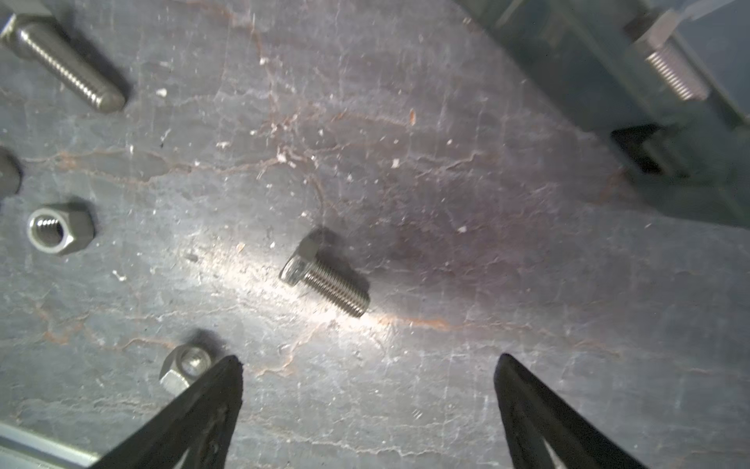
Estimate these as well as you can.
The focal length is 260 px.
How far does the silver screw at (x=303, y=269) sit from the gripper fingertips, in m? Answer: The silver screw at (x=303, y=269) sits 0.057 metres from the gripper's fingertips.
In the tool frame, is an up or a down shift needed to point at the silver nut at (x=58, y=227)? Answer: In the gripper frame, pointing straight at the silver nut at (x=58, y=227) requires the gripper to move up.
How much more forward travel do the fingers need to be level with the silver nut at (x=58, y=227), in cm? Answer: Depth-wise, along the approach, the silver nut at (x=58, y=227) lies in front of the fingers by 6.9 centimetres.
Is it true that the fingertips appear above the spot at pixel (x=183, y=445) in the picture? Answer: Yes.
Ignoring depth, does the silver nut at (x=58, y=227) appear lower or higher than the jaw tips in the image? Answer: In the image, the silver nut at (x=58, y=227) appears higher than the jaw tips.
